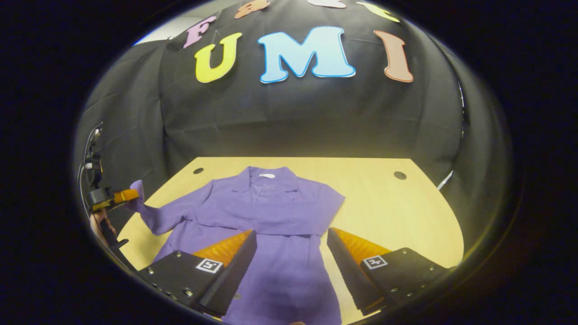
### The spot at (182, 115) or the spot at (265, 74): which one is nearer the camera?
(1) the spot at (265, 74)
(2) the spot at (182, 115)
(1) the spot at (265, 74)

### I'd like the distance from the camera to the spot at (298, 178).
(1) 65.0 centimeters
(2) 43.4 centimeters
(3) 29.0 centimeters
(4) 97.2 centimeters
(2) 43.4 centimeters

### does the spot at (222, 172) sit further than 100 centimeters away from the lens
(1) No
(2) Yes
(1) No

